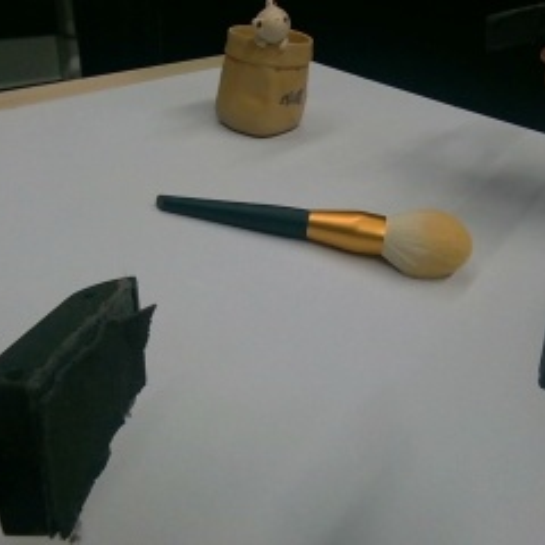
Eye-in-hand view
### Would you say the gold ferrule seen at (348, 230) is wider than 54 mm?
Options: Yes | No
No

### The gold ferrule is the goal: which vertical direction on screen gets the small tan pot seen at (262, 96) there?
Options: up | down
down

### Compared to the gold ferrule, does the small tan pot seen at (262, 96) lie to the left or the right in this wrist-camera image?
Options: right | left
left

